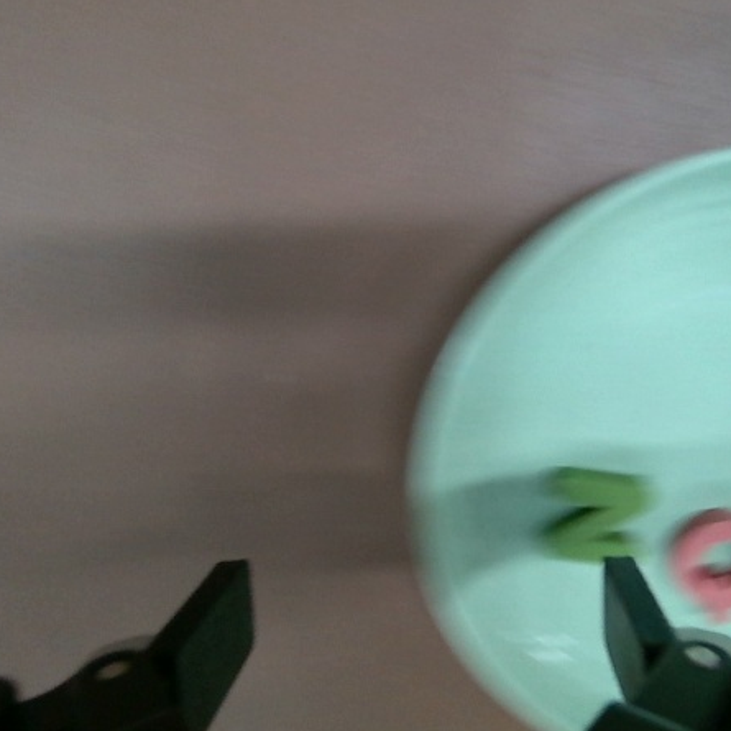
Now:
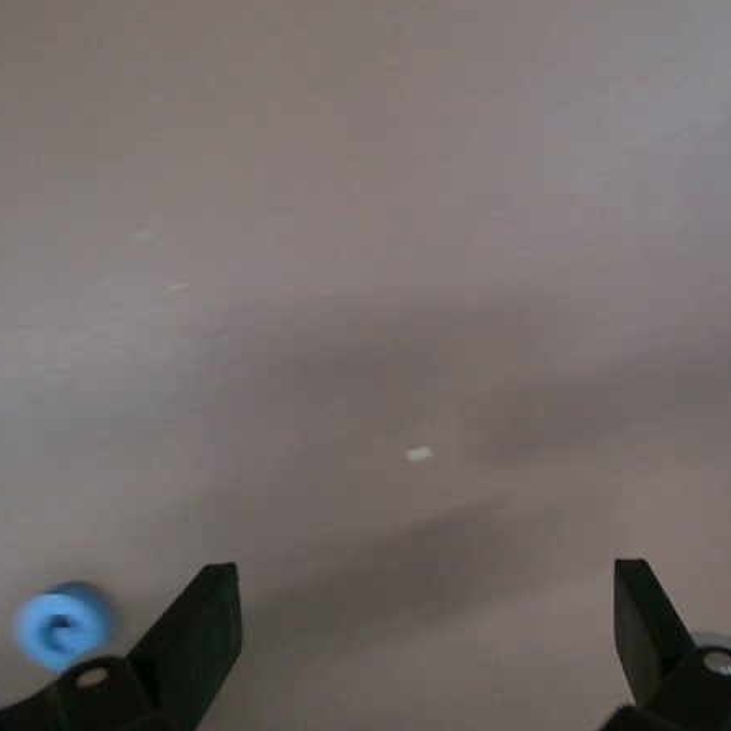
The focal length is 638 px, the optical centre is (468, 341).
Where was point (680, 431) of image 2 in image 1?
[207, 404]
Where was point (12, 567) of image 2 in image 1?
out of view
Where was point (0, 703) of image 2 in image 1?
on the gripper
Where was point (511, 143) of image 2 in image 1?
[67, 10]
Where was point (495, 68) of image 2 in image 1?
out of view
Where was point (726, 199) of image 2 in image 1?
[307, 156]
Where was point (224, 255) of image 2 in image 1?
out of view
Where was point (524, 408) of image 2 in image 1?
[35, 328]
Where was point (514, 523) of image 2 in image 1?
[5, 453]
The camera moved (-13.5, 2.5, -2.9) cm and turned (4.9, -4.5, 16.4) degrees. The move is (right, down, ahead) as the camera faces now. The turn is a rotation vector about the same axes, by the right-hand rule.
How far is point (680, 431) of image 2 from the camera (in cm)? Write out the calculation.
In image 1: (207, 404)
Lens distortion: small
Without the rotation = (207, 404) rotated by (-4.9, 4.5, -16.4) degrees = (295, 520)
Disparity in x = 295 − 680 = -385 px
Pixels from centre = 295 − 468 = -173 px
Depth = (focal length × move right − pixels from centre × move ahead) ÷ disparity = (638 × (-13.5) − (-173) × (-2.9)) ÷ (-385) = (-8613 − 501.7) ÷ (-385) = -9114.7 ÷ (-385) = 23.7 cm
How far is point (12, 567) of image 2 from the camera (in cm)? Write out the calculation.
In image 1: out of view, so can't triangulate
Depth ≈ 25.3 cm
